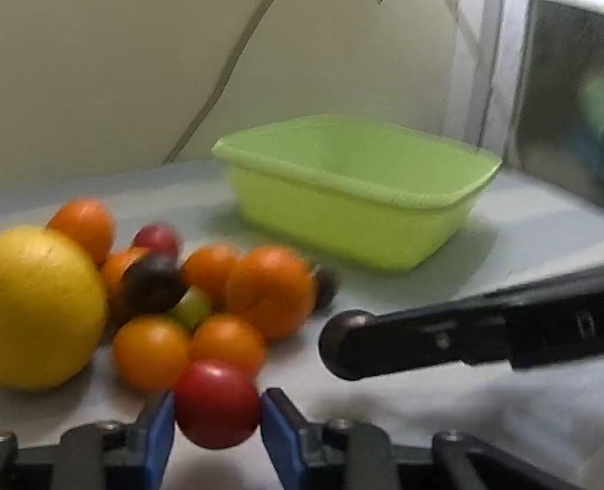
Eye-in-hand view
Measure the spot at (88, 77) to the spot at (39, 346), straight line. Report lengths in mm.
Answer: 304 millimeters
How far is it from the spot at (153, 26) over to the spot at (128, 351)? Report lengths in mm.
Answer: 331 millimeters
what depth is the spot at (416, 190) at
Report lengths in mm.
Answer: 418 millimeters
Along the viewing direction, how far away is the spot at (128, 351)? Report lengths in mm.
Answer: 205 millimeters
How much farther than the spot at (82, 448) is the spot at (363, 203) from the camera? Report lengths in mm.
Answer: 212 millimeters
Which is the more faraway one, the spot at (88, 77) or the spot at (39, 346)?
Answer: The spot at (88, 77)
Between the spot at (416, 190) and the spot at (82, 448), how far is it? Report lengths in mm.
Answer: 371 millimeters
